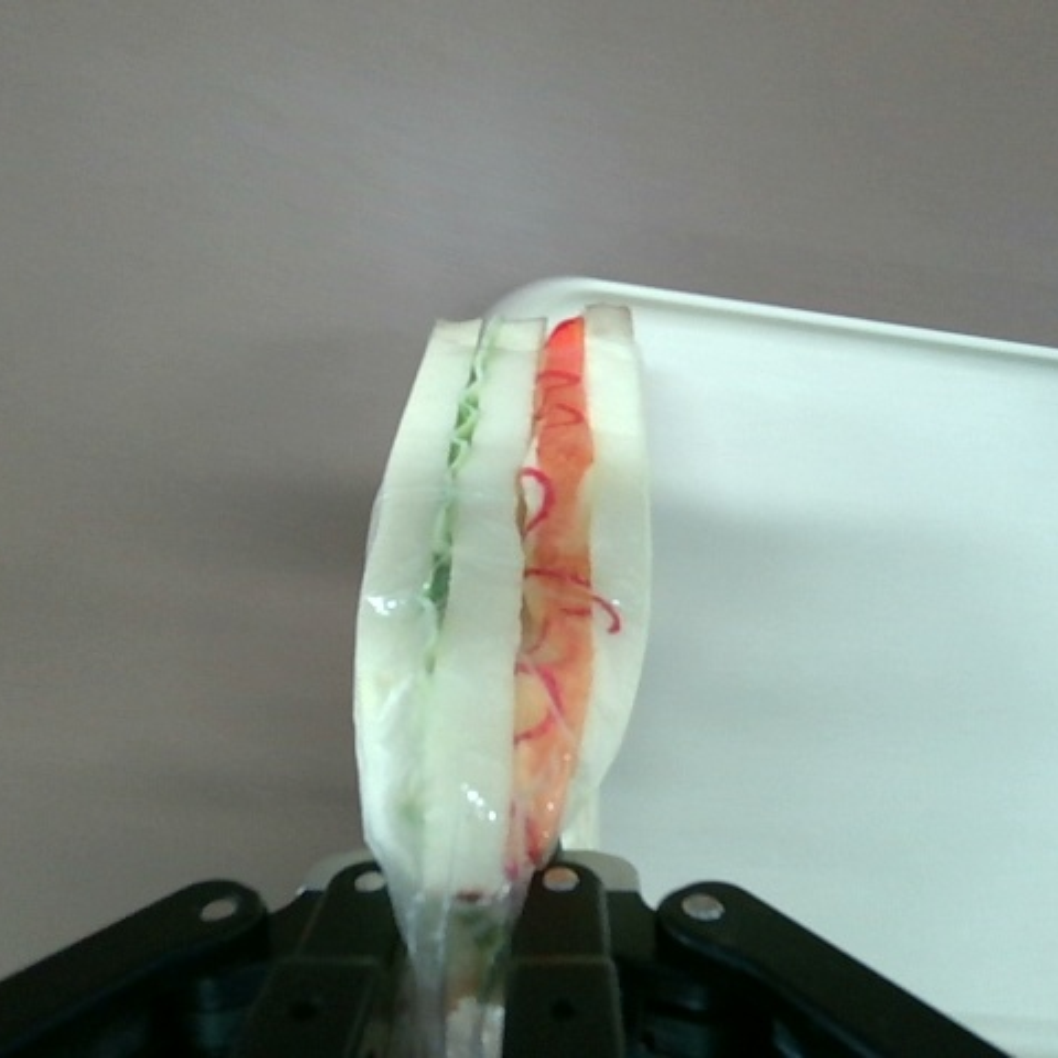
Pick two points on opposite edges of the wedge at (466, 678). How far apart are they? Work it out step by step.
True size ≈ 4.3 cm
Edges: (356, 674), (638, 685)
Apparent size = √((638 - 356)² + (685 - 674)²) = 282 px
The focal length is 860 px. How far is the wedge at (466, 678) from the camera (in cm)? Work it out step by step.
Depth = focal length × true size / apparent size = 860 × 4.3 / 282 = 13.1 cm
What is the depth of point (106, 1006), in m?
0.094
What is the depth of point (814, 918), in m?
0.311
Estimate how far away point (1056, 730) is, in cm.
30.0
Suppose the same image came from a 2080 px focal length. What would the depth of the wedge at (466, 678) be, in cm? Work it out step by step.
Depth = focal length × true size / apparent size = 2080 × 4.3 / 282 = 31.7 cm
